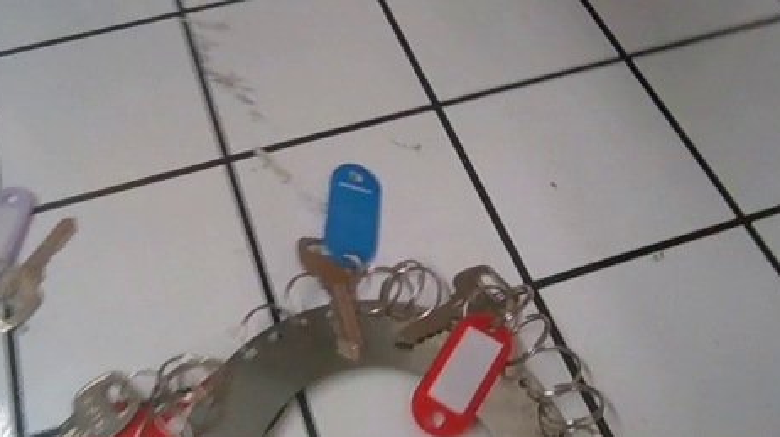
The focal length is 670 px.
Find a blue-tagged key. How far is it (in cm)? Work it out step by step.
Location: (353, 199)
Opposite edges: (326, 211), (378, 215)
Apparent size = sqrt((378 - 326)^2 + (215 - 211)^2) = 52 px
Actual size: about 2.2 cm
Depth = focal length * actual size / apparent size = 670 * 2.2 / 52 = 28.3 cm
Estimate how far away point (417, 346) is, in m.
0.253
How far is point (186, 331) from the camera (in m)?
0.257
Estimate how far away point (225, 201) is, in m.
0.285
